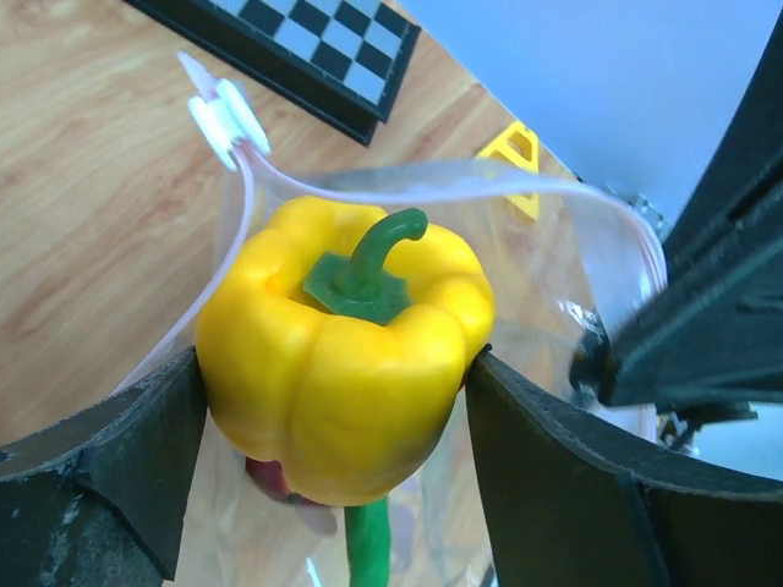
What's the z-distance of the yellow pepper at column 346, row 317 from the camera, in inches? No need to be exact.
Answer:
5
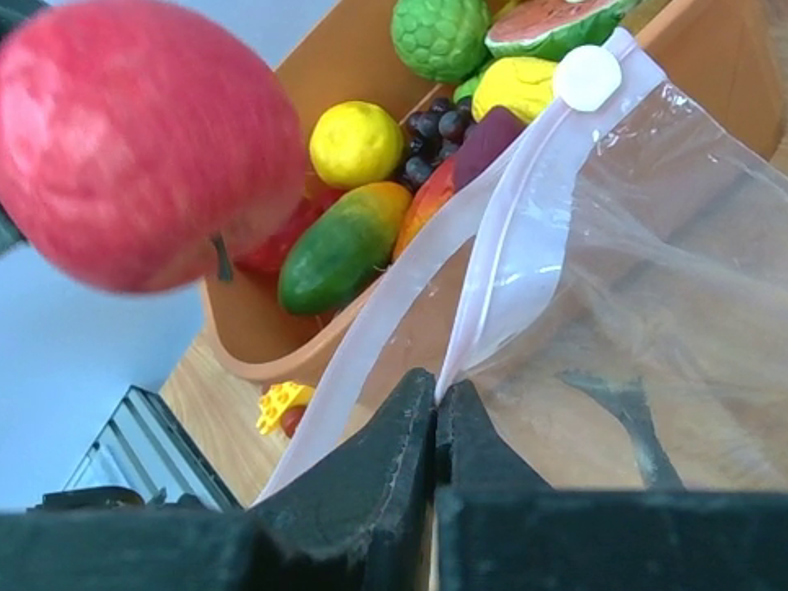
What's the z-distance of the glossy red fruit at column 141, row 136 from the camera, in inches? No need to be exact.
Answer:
6
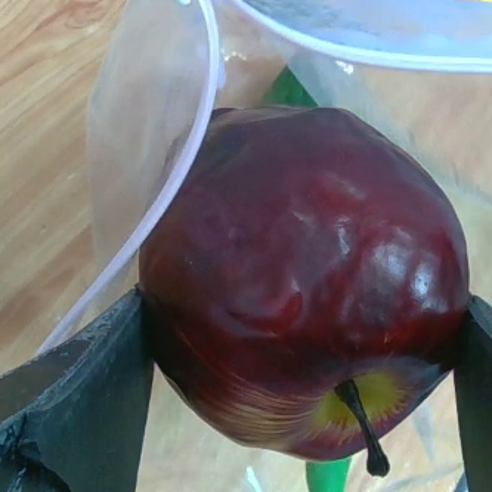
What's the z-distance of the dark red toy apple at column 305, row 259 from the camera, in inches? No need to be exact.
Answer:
4
